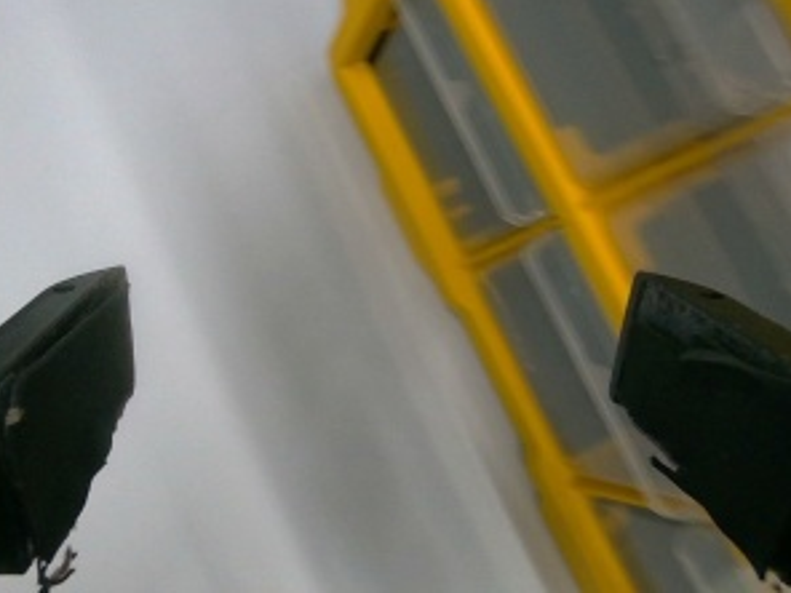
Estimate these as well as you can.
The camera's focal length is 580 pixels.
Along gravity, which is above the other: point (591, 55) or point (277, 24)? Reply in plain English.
It's point (591, 55).
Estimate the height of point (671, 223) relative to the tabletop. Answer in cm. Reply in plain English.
It's 14.8 cm up.
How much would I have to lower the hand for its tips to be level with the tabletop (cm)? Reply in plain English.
The tips are 18.7 cm up.
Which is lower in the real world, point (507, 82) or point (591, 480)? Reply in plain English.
It's point (591, 480).
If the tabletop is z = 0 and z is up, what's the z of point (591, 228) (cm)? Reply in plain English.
Its height is 12.1 cm.
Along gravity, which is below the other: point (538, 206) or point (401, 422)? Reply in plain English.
Point (401, 422) is lower.
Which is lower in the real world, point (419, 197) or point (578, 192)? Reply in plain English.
Point (419, 197) is lower.
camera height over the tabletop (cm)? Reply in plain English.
The camera is at 29.4 cm.
